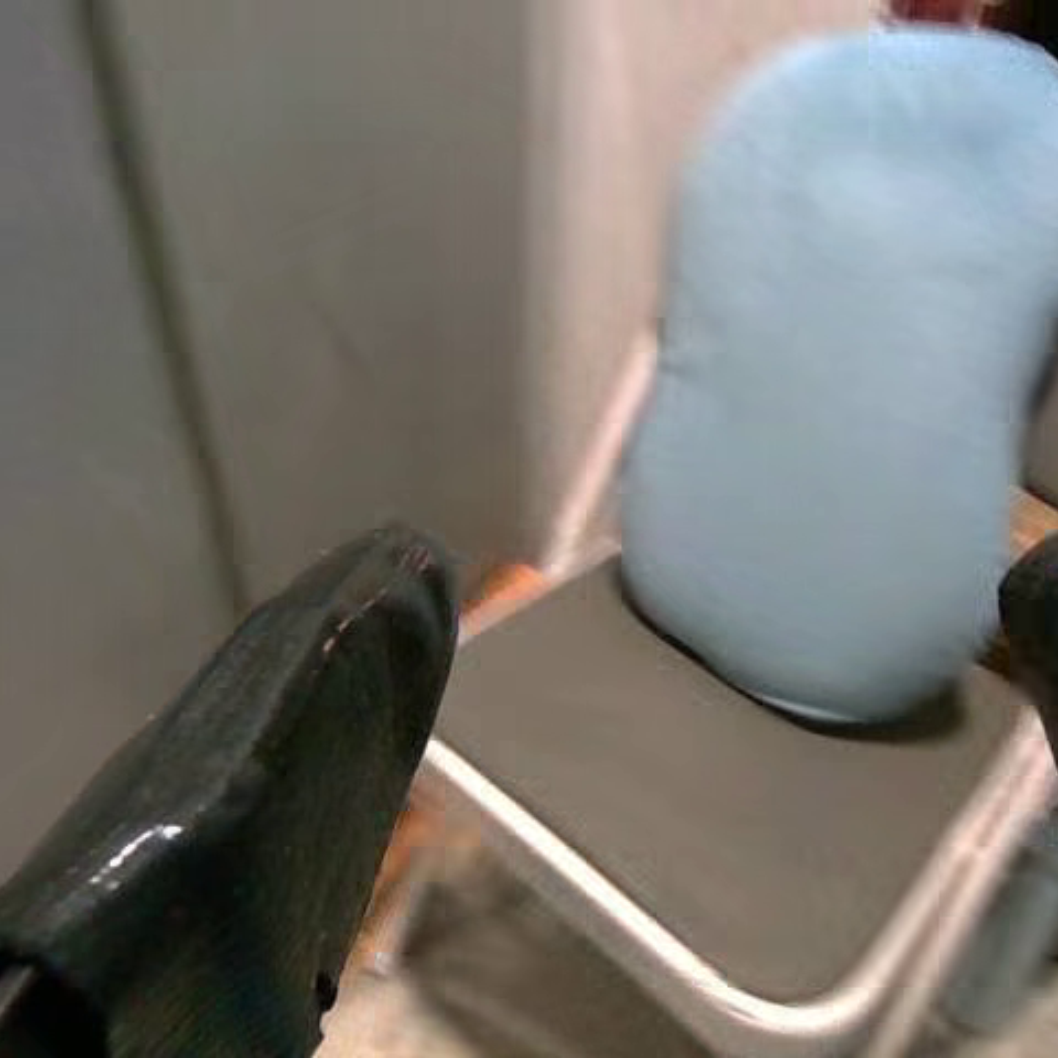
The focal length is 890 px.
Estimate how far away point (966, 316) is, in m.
0.50
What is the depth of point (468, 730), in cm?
57.7
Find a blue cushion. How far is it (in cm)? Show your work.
Location: (893, 192)
Opposite edges: (667, 311), (1029, 410)
Apparent span = sqrt((1029 - 667)^2 + (410 - 311)^2) = 375 px
Real span: about 23.0 cm
Depth = focal length * real span / apparent span = 890 * 23.0 / 375 = 54.6 cm
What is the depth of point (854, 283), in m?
0.51
